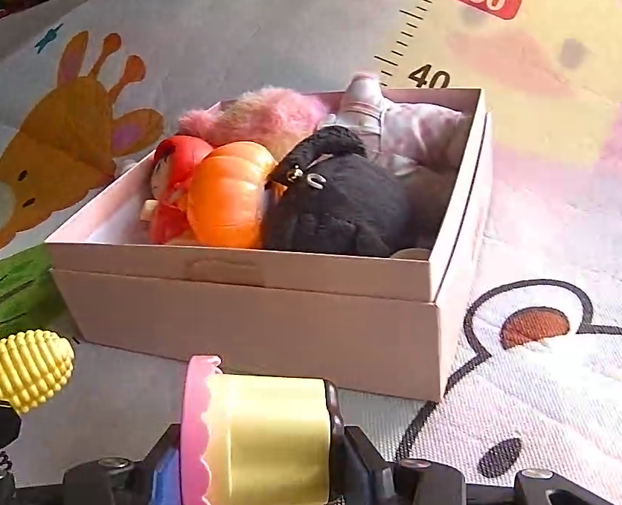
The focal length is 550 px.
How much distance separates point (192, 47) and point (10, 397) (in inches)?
14.95

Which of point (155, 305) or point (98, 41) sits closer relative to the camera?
point (155, 305)

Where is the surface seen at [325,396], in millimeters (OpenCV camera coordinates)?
(4, 35, 134)

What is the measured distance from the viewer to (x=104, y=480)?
3.23 inches

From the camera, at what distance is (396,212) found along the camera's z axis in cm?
24.6

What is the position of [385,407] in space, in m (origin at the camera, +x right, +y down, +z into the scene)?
(0.032, 0.063, 0.222)

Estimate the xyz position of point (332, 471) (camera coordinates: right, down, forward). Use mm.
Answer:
(5, 50, 119)

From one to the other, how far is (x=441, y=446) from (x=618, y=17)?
1.297 feet

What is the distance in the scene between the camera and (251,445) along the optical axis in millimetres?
118

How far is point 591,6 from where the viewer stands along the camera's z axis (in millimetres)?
395

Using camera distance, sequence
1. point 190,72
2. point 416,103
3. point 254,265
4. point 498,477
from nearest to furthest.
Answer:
point 498,477 < point 254,265 < point 416,103 < point 190,72

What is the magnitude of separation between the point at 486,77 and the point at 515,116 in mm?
44

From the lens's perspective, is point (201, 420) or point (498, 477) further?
point (498, 477)

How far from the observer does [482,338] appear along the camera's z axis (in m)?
0.246

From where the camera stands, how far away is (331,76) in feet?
1.436

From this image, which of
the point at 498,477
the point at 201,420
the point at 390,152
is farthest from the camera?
the point at 390,152

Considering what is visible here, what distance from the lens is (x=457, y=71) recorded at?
0.412m

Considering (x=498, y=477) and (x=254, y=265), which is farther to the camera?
(x=254, y=265)

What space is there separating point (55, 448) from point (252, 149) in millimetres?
171

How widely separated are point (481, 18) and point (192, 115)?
0.830ft

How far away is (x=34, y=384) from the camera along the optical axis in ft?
0.616

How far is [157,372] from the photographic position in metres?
0.262

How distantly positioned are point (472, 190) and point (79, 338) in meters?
0.231
